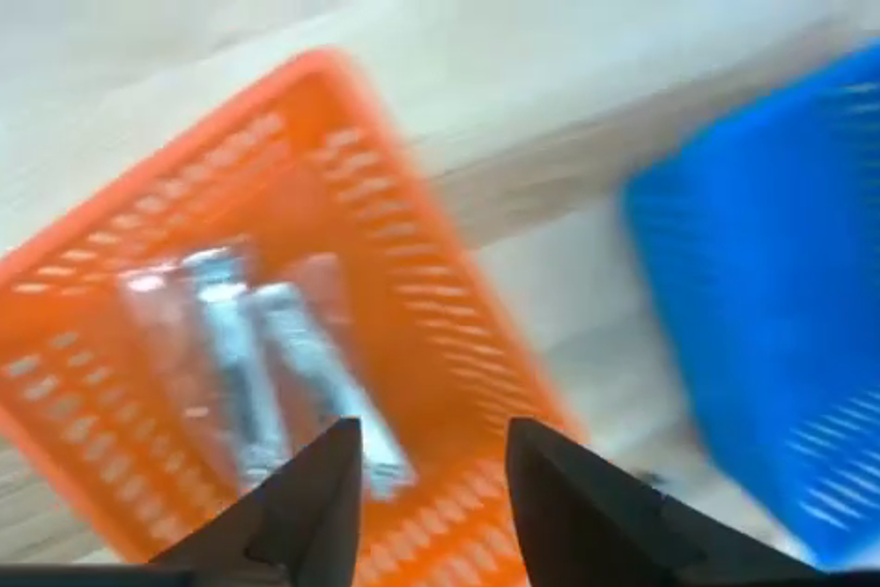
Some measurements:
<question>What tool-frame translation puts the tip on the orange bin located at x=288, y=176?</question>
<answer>4.3 cm to the left, 3.9 cm up, 10.1 cm forward</answer>
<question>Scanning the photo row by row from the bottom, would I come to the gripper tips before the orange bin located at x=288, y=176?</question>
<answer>yes</answer>
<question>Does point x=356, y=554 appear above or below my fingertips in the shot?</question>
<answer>below</answer>
